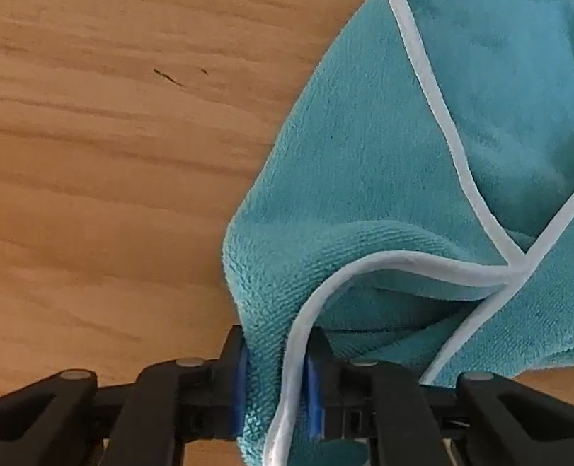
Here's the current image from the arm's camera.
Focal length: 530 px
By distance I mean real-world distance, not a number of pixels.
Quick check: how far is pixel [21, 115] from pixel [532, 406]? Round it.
20 centimetres
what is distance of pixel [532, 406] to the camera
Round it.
8 centimetres
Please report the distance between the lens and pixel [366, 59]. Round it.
20 centimetres
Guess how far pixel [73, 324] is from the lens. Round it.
18 centimetres
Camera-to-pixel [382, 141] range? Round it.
20 centimetres
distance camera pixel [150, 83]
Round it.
20 centimetres
